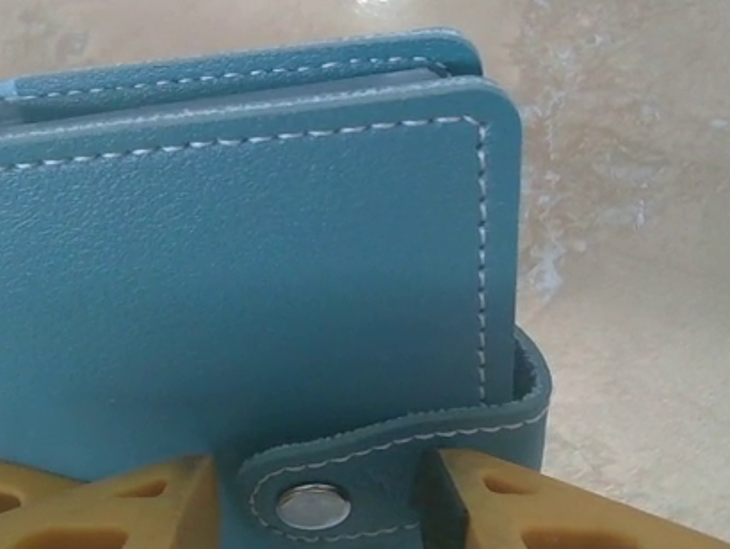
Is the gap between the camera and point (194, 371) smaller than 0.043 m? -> no
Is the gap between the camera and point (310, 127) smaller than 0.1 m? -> yes
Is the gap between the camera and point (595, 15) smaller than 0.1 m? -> no
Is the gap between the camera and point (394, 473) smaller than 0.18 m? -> yes
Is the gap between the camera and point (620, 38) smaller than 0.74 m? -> yes
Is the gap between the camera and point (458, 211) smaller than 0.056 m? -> no
